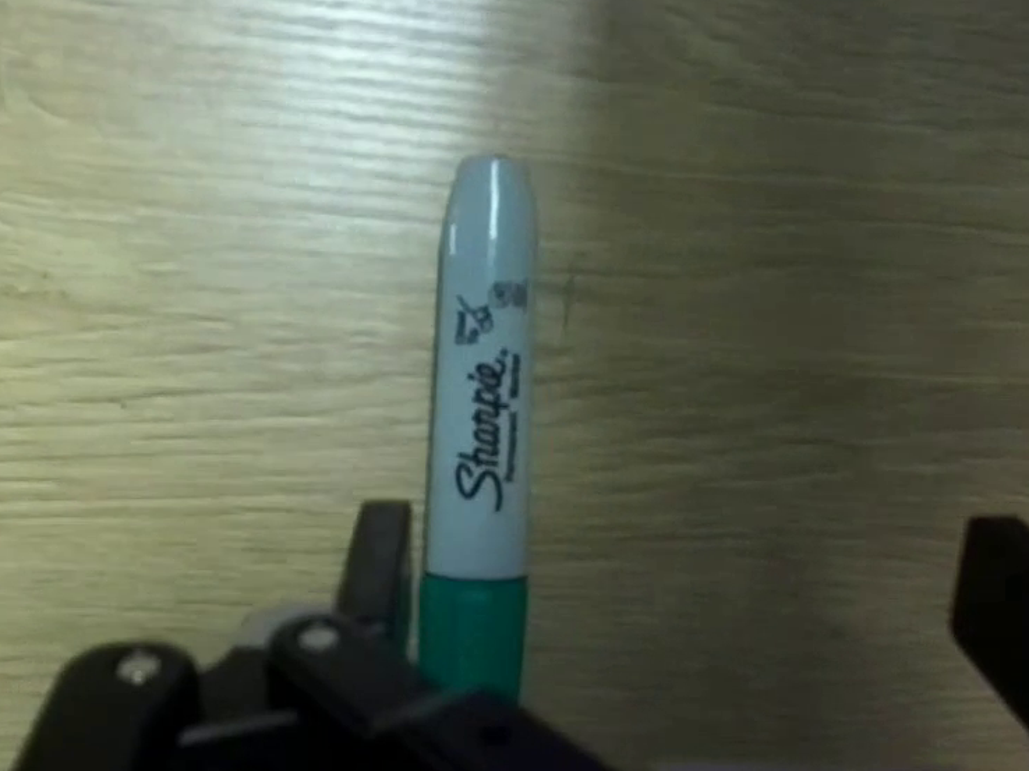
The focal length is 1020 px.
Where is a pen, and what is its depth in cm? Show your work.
Pixel: (481, 407)
Edges: (429, 423), (528, 429)
Apparent size = √((528 − 429)² + (429 − 423)²) = 99 px
Real size ≈ 2.1 cm
Depth = focal length × real size ÷ apparent size = 1020 × 2.1 ÷ 99 = 21.6 cm
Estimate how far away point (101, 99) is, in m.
0.22
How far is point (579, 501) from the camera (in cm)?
23.7
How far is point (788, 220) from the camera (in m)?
0.23
